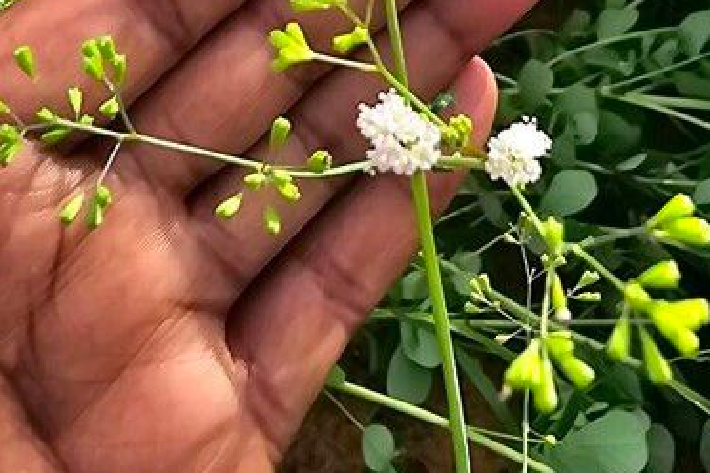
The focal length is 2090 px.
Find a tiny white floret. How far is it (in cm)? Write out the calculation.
Position in the image: (397, 136)
Endpoints: (359, 105), (430, 168)
Size in pixels = √((430 − 359)² + (168 − 105)²) = 95 px
True size ≈ 1.6 cm
Distance = focal length × true size / size in pixels = 2090 × 1.6 / 95 = 35.2 cm
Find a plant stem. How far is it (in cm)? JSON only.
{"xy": [394, 31], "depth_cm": 36.9}
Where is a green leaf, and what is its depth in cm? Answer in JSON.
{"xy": [602, 454], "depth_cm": 42.0}
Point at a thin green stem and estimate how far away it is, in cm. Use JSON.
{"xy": [502, 452], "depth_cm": 42.5}
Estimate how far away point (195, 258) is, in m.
0.43
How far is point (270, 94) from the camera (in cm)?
43.2
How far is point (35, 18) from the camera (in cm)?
42.5
